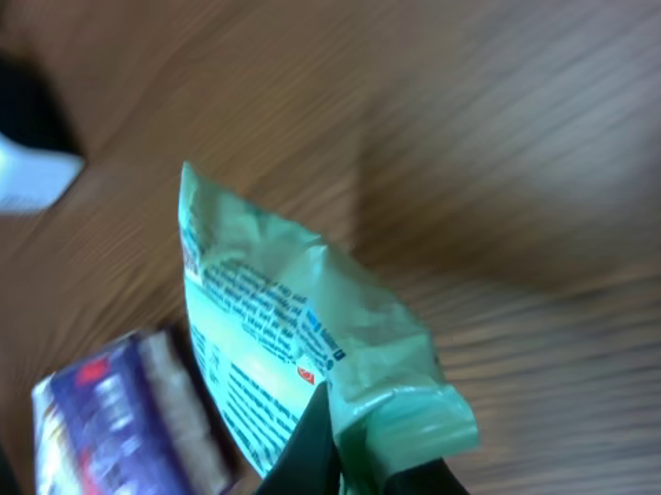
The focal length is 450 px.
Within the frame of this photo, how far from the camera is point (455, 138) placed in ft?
0.66

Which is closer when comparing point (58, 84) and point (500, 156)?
point (500, 156)

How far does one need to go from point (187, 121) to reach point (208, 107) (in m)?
0.02

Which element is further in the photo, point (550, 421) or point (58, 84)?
point (58, 84)

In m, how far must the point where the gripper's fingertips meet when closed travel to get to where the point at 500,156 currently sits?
0.14

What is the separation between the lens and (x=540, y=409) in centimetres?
20.3

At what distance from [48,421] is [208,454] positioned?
0.20 metres

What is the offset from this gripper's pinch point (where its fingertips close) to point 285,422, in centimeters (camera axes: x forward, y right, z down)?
(1.3, -1.7, 0.7)

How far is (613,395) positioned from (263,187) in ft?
0.69

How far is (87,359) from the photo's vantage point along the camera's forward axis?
33.6cm

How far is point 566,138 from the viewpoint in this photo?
175 millimetres

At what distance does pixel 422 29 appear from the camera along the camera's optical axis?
20.1cm

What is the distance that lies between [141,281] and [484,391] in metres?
0.28

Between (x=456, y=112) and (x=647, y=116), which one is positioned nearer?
(x=647, y=116)

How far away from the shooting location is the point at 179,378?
328mm

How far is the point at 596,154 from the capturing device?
6.71 inches

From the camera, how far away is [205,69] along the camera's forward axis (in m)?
0.28

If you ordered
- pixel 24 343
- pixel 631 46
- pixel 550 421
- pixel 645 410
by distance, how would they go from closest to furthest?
pixel 631 46
pixel 645 410
pixel 550 421
pixel 24 343

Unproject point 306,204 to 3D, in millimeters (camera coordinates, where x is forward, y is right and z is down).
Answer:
(258, -13, -25)

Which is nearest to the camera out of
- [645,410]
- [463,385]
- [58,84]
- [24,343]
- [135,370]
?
[645,410]

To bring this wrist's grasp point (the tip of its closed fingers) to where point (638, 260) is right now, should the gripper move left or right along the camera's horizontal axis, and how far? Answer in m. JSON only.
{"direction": "right", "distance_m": 0.117}

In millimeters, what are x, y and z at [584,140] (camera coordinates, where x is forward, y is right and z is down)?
(172, 102, -43)

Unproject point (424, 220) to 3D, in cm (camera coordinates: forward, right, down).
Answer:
(21.8, 4.7, -1.3)

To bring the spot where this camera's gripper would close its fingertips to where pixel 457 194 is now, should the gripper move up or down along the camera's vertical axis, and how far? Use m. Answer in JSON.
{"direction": "up", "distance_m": 0.059}

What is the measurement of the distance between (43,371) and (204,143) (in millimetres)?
376

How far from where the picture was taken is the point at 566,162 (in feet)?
0.58

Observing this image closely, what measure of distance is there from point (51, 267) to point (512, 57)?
0.45 m
